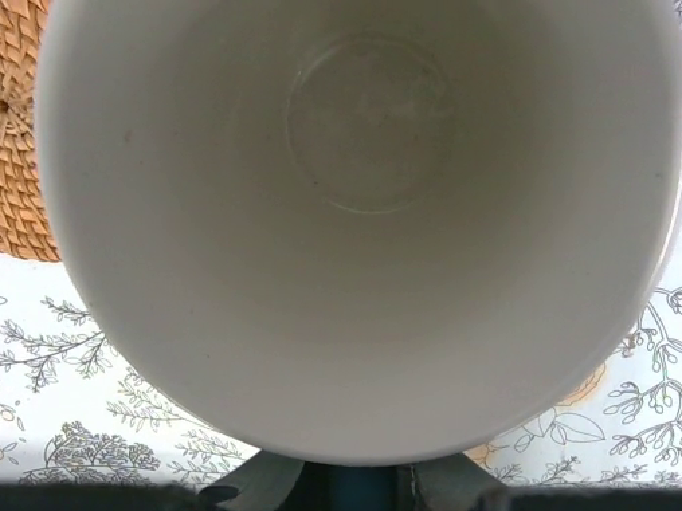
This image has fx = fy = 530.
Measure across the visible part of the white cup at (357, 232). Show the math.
Actual size ~ 8.2 cm
Endpoints: (54, 232), (671, 232)
Apparent size = 671 - 54 = 617 px
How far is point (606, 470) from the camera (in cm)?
24.0
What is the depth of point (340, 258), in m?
0.12
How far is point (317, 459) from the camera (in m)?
0.08
